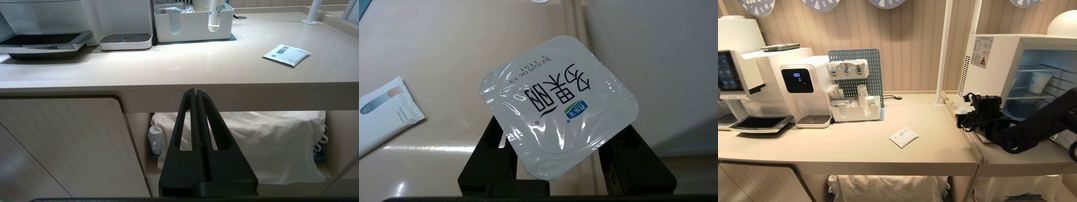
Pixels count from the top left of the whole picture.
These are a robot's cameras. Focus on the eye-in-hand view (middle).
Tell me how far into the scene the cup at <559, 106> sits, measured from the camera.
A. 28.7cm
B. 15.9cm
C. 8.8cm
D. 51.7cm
C.
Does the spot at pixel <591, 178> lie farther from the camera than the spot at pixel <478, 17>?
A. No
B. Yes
A.
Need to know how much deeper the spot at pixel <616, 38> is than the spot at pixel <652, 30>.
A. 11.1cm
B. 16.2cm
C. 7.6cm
C.
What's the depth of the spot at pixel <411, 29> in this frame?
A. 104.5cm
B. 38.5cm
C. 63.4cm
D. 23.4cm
B.
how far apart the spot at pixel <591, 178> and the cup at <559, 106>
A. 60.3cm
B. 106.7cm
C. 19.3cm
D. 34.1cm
C.
